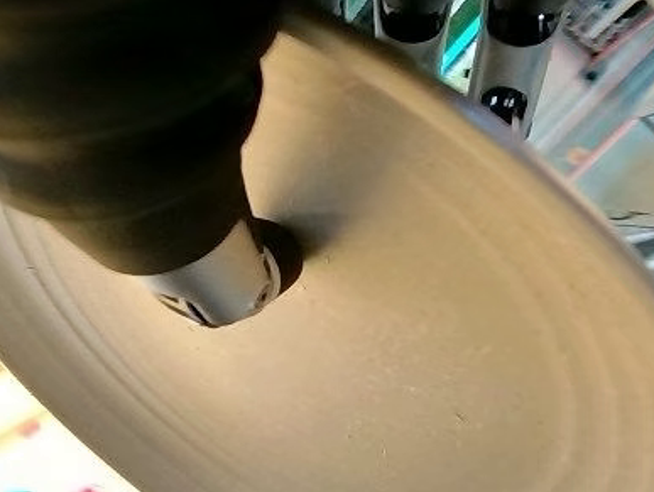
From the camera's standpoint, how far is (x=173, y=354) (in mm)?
169

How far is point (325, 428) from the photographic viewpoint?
156 millimetres

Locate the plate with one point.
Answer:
(448,403)

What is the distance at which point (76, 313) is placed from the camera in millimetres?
168

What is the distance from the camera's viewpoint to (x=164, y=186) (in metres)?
0.064

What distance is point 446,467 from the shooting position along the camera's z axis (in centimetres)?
13.7

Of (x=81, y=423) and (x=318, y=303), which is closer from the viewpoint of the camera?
(x=318, y=303)

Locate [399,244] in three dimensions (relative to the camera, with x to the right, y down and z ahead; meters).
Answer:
(0.014, 0.000, 0.102)

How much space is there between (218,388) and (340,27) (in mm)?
130

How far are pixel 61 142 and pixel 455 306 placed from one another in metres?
0.074

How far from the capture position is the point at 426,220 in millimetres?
92

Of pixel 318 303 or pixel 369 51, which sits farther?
pixel 318 303

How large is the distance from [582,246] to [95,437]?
191 millimetres

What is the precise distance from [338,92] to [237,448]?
15.0cm

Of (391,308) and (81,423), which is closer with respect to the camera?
(391,308)

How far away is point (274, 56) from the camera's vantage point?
8.3 centimetres

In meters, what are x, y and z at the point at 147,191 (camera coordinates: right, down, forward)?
(-0.021, -0.006, 0.063)

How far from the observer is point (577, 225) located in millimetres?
70
